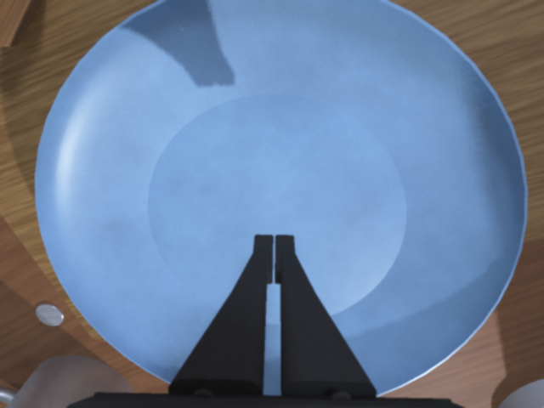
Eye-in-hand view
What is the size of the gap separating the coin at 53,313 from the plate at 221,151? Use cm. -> 6.1 centimetres
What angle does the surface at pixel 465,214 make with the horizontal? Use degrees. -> 27 degrees
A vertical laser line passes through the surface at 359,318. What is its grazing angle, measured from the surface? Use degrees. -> 69 degrees
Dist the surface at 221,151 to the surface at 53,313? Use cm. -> 19.0 centimetres
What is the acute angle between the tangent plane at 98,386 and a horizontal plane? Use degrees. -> 90 degrees
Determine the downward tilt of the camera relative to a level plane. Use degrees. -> 64 degrees
